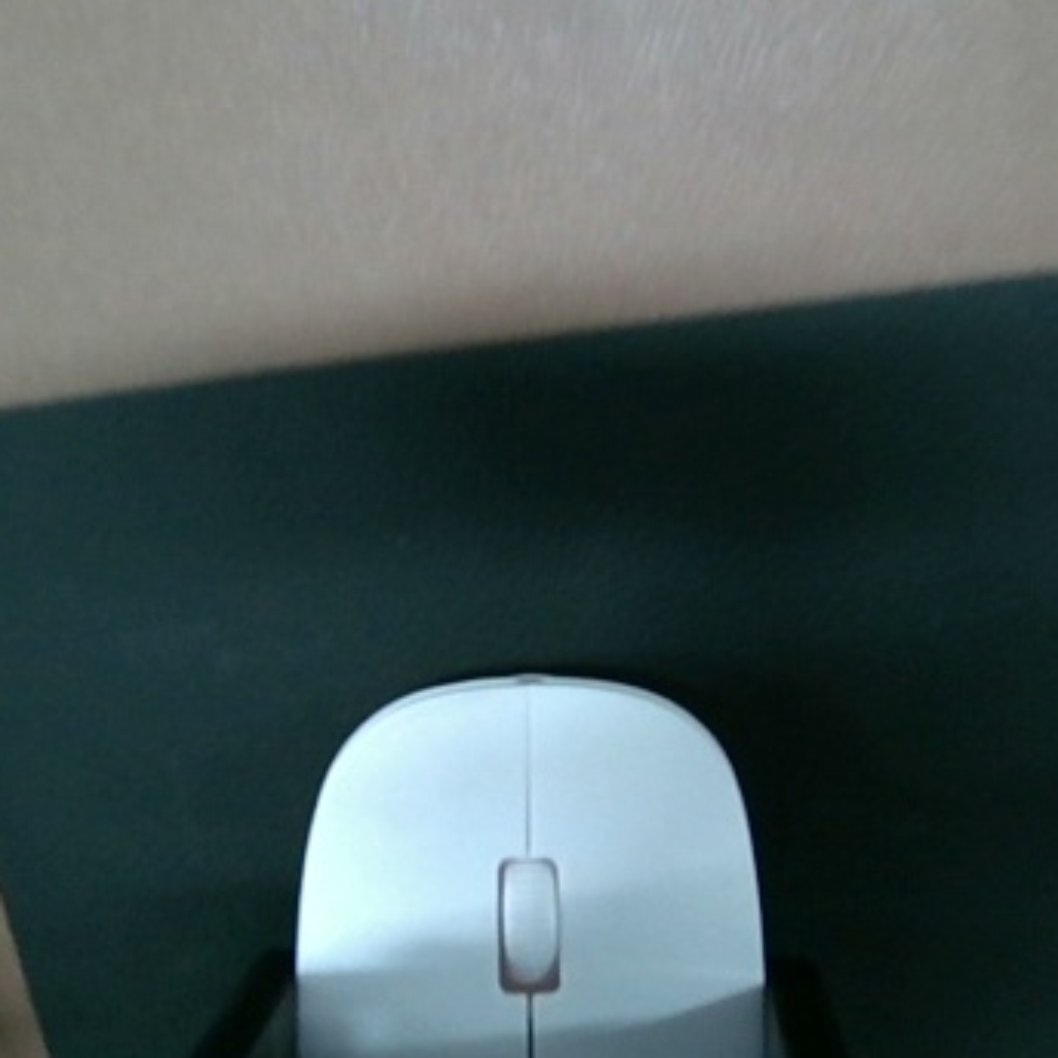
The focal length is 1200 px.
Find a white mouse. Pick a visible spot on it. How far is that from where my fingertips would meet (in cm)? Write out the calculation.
Where the fingertips would meet: at (534, 1014), depth ≈ 16.4 cm
White mouse: at (527, 890), depth ≈ 14.6 cm
Ahead = object depth − fingertip depth = 14.6 − 16.4 = -1.8 cm
Right of the fingertips ≈ 0.0 cm
Down from the fingertips ≈ -2.2 cm
Straight-line distance = √(ahead² + right² + down²) = √((-1.8)² + 0.0² + (-2.2)²) = 2.8 cm
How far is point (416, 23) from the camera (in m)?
0.137
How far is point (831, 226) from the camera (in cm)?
14.3
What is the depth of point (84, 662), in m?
0.159
